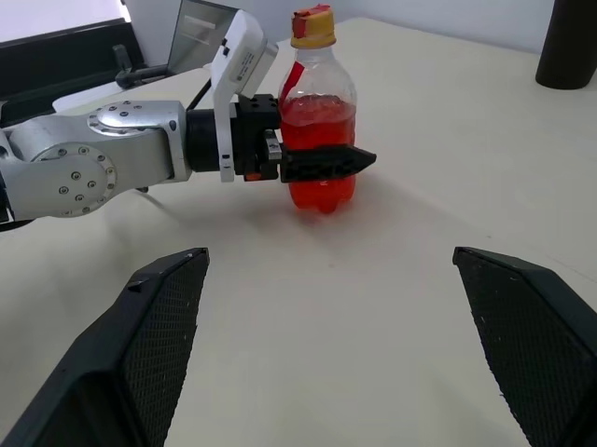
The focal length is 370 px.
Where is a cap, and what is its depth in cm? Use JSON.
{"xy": [313, 22], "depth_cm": 23.9}
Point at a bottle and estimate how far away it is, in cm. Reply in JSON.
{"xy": [318, 93], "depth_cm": 26.2}
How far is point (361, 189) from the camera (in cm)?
35.2
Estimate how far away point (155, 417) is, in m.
0.068
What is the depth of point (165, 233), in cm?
33.7
